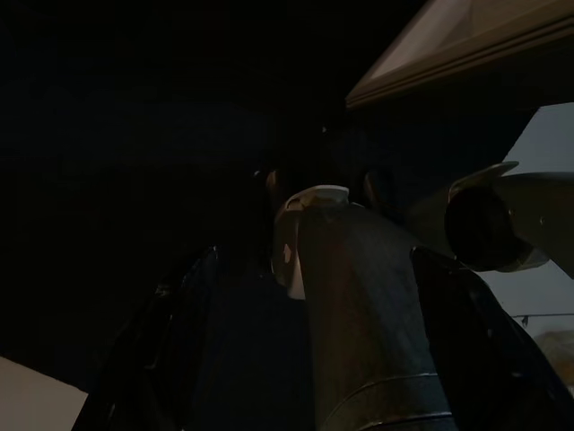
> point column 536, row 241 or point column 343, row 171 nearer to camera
Point column 536, row 241.
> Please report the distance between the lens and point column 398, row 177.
Approx. 663 mm.
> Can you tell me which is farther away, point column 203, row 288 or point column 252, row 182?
Point column 252, row 182.
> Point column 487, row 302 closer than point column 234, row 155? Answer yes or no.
Yes.
